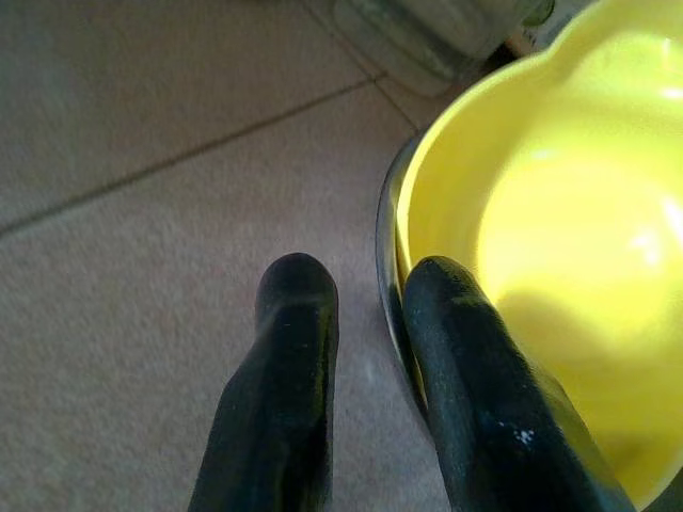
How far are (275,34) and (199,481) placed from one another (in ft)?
0.577

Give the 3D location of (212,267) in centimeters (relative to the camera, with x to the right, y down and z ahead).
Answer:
(-3.9, 0.3, 12.7)

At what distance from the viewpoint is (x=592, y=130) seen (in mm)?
150

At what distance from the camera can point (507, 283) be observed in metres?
0.152

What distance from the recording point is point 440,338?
7.3 cm

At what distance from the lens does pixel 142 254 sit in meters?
0.119

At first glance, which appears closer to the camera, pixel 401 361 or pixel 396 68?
pixel 401 361

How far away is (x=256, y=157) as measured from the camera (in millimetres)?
151

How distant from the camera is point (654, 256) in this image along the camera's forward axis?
0.482 ft

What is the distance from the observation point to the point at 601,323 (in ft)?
0.473

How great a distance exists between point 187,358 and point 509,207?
11.9 centimetres

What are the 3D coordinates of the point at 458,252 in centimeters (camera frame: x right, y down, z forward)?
(4.0, -0.1, 15.1)

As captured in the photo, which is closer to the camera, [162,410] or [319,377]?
[319,377]

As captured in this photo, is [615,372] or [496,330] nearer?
[496,330]

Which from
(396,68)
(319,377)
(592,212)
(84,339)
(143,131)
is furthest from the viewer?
(396,68)

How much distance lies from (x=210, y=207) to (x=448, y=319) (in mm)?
89

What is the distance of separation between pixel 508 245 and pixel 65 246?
0.139 meters

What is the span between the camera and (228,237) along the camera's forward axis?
0.133 meters

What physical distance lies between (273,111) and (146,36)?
0.163ft

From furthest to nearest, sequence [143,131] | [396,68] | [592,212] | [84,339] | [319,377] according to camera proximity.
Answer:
[396,68], [592,212], [143,131], [84,339], [319,377]

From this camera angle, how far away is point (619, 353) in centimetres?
13.9

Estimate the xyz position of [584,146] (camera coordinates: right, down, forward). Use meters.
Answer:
(0.087, -0.039, 0.153)
